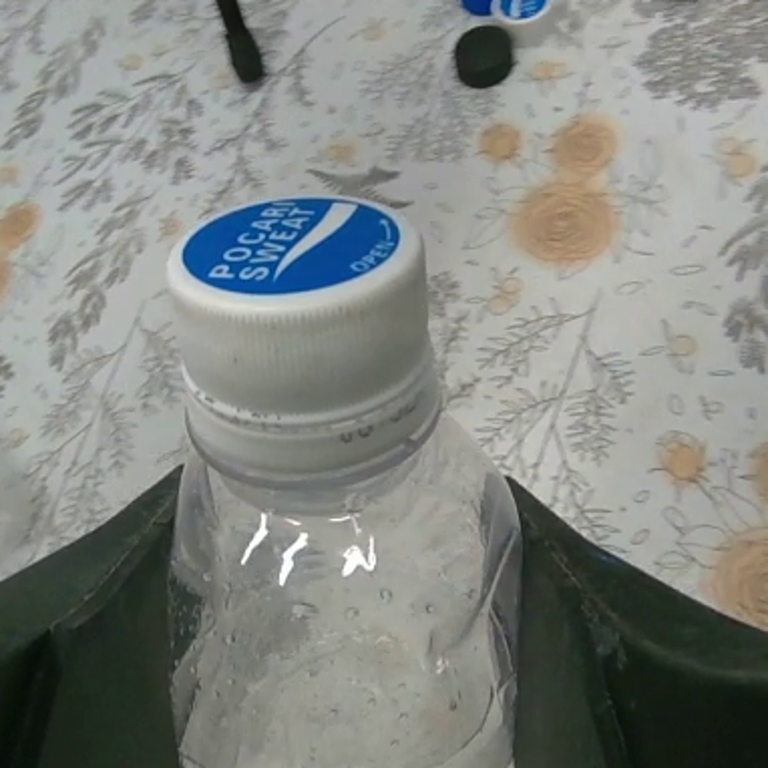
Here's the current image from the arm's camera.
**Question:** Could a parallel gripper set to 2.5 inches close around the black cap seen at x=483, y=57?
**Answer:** yep

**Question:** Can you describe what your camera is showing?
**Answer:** A clear plastic bottle with a white and blue Pocari Sweat cap sits between dark gripper fingers, above a floral-patterned surface with a few small dark objects near the top.

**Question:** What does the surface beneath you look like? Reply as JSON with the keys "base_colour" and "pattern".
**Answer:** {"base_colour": "white", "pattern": "grey leafy sprigs and orange flowers"}

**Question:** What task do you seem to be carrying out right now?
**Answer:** I seem to be gripping or picking up a capped plastic bottle.

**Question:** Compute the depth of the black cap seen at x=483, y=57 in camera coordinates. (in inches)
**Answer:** Approximately 15.1 inches.

